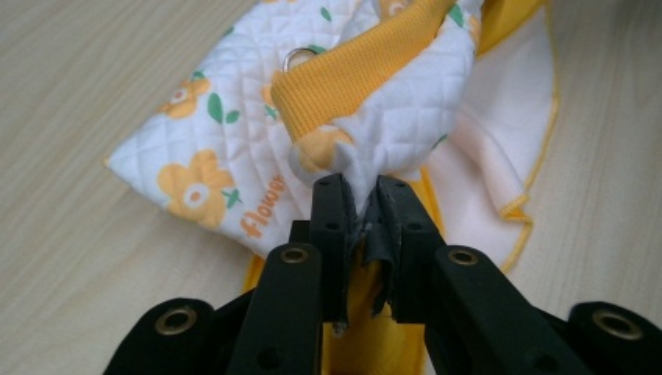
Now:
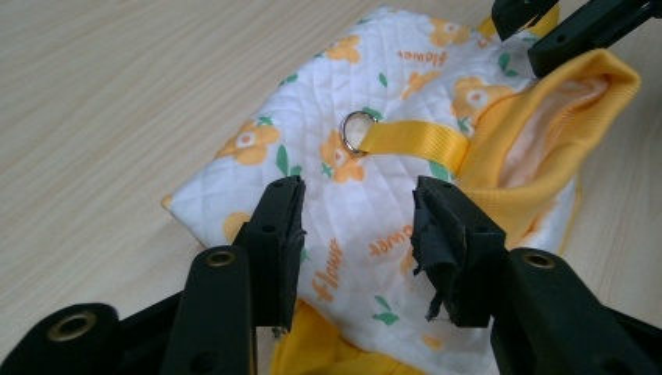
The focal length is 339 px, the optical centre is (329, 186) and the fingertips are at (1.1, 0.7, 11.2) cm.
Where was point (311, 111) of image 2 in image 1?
[248, 57]
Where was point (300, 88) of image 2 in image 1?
[236, 38]
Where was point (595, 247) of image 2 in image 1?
[580, 149]
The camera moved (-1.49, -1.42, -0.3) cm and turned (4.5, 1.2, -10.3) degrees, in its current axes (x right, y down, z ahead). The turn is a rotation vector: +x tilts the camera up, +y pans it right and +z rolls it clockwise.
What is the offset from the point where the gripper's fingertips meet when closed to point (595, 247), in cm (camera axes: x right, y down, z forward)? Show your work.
Same point in image 1: (580, 149)
Lens distortion: small
Corrected for the turn = (580, 149) rotated by (-4.5, -1.2, 10.3) degrees = (569, 220)
Shift in y = 220 - 247 = -27 px
Pixels from centre = 220 - 186 = 34 px
Depth = (focal length * move down - pixels from centre * move ahead) / shift = (339 * (-1.42) - 34 * (-0.3)) / (-27) = (-481.38 - (-10.2)) / (-27) = -471.18 / (-27) = 17.5 cm
Right of the camera: about 13.9 cm
Down from the camera: about 3.2 cm
From the fingertips = (right, down, depth) - fingertips = (13.9, 3.2, 17.5) - (1.1, 0.7, 11.2) = (12.8, 2.5, 6.3) cm
Between the fingers? no
